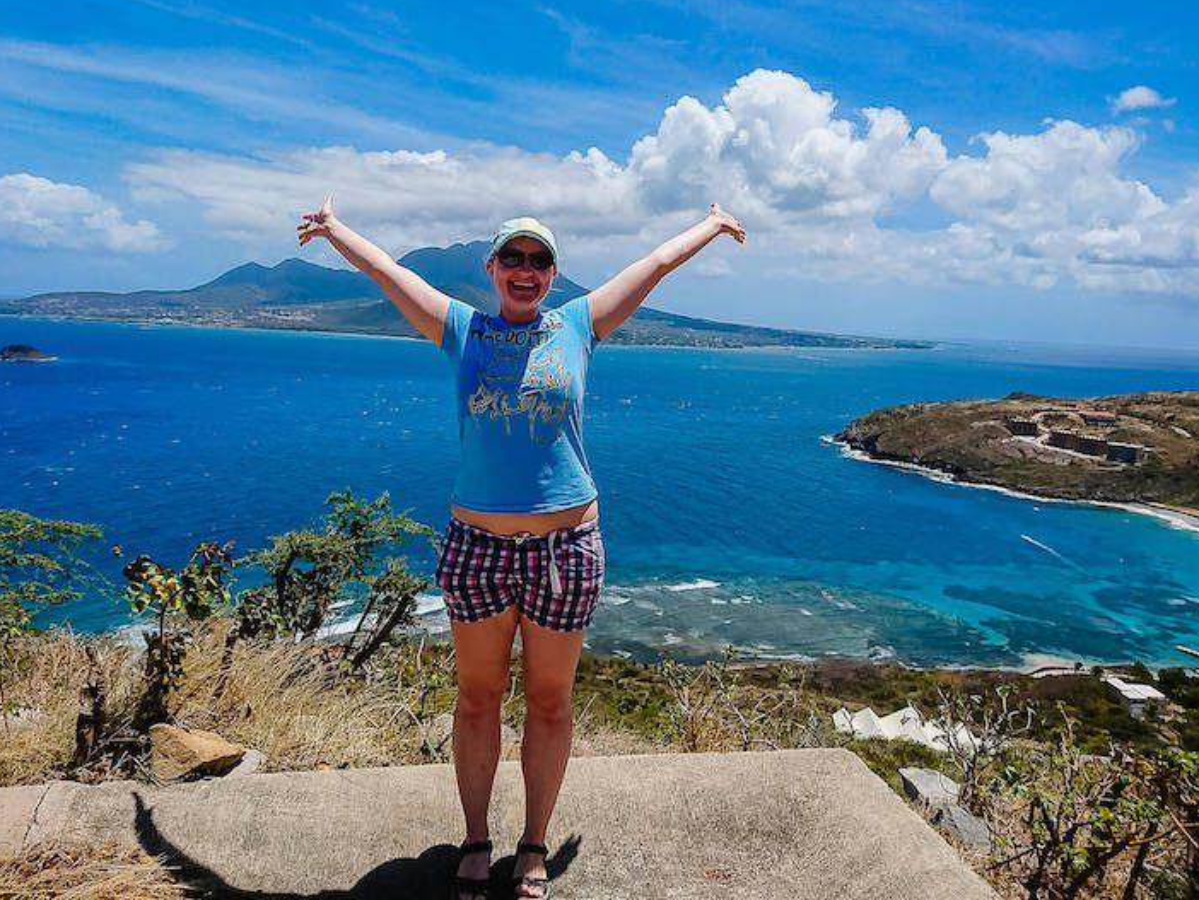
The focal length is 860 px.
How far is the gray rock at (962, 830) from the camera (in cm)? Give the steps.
Edge pixels: (936, 809), (991, 846)
Real size ≈ 28.4 cm
Size in pixels = √((991 - 936)² + (846 - 809)²) = 66 px
Depth = focal length · real size / size in pixels = 860 · 28.4 / 66 = 370.1 cm
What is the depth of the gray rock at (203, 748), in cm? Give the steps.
Edge pixels: (149, 754), (247, 749)
Real size ≈ 35.9 cm
Size in pixels = √((247 - 149)² + (754 - 749)²) = 98 px
Depth = focal length · real size / size in pixels = 860 · 35.9 / 98 = 315.0 cm
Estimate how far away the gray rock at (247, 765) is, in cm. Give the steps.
Edge pixels: (254, 749), (230, 778)
Real size ≈ 15.0 cm
Size in pixels = √((254 - 230)² + (778 - 749)²) = 38 px
Depth = focal length · real size / size in pixels = 860 · 15.0 / 38 = 339.5 cm
